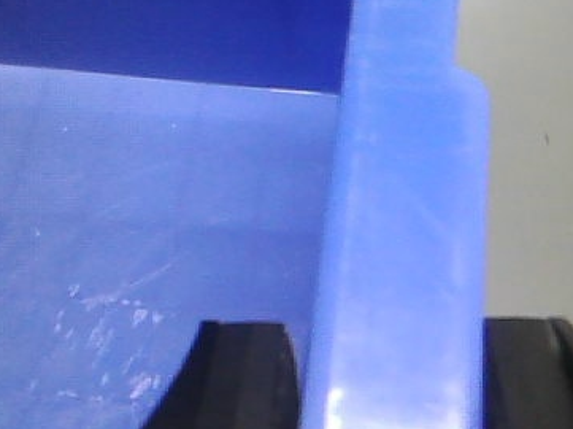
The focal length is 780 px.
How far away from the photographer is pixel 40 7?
27.5 cm

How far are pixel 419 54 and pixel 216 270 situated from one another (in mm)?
179

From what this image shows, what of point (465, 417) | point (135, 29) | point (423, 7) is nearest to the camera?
point (465, 417)

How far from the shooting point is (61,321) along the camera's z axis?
0.281m

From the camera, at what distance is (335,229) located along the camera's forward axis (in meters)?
0.116

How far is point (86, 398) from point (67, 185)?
7.8 centimetres

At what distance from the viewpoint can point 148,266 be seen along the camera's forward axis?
11.28 inches

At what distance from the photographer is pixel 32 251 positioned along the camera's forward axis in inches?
11.39

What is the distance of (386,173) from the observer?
0.111 meters

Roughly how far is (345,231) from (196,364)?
28 mm

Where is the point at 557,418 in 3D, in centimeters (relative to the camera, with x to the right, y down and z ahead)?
(3.2, 2.4, 9.1)

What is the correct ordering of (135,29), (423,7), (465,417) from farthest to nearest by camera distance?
(135,29) → (423,7) → (465,417)

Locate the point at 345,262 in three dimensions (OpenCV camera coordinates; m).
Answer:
(0.008, 0.007, 0.112)

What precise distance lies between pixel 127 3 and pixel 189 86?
6.2 centimetres

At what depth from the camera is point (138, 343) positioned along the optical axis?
0.277 meters

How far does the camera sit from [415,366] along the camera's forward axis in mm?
102

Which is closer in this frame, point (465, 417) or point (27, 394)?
point (465, 417)

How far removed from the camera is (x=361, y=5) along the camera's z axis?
0.419ft

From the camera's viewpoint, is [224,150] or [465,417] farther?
[224,150]

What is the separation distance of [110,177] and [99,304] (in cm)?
4.9

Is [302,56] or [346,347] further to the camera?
[302,56]

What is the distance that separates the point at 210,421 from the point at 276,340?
18 millimetres

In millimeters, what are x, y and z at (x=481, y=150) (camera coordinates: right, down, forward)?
(30, -10, 117)
